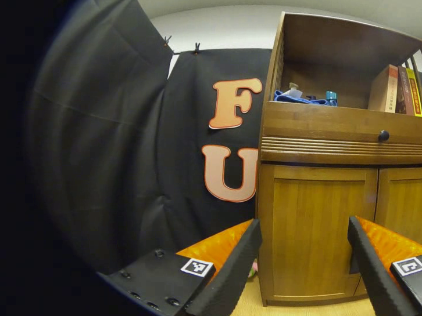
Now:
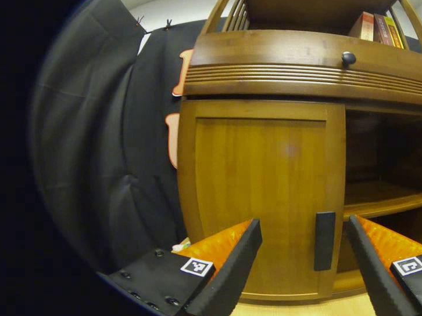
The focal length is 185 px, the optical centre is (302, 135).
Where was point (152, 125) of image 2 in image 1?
[186, 152]
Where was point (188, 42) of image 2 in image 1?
[219, 71]
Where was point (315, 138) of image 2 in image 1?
[357, 192]
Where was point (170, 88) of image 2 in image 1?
[206, 119]
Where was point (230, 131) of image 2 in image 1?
[301, 188]
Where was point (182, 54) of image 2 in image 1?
[215, 85]
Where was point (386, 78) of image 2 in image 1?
[407, 146]
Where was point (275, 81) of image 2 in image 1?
[334, 154]
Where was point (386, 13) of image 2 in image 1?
[408, 61]
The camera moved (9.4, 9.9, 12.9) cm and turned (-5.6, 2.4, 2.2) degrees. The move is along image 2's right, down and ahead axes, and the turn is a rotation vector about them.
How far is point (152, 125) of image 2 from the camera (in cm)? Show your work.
In image 1: (186, 152)
Lens distortion: too large to triangulate
Depth by eye ~ 67.9 cm
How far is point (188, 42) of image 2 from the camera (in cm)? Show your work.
In image 1: (219, 71)
Lens distortion: too large to triangulate
Depth by eye ~ 74.2 cm
